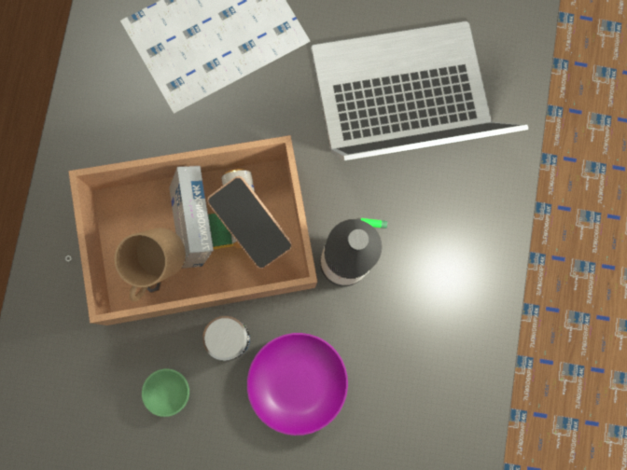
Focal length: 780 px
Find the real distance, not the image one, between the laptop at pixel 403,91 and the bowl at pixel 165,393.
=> approx 2 ft
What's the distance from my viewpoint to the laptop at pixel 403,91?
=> Roughly 5 ft.
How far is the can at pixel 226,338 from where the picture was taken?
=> Maybe 4 ft.
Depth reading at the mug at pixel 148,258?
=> Roughly 4 ft.
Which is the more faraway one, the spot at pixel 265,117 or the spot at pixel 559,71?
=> The spot at pixel 559,71.
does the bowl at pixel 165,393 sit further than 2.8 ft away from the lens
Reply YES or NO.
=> YES
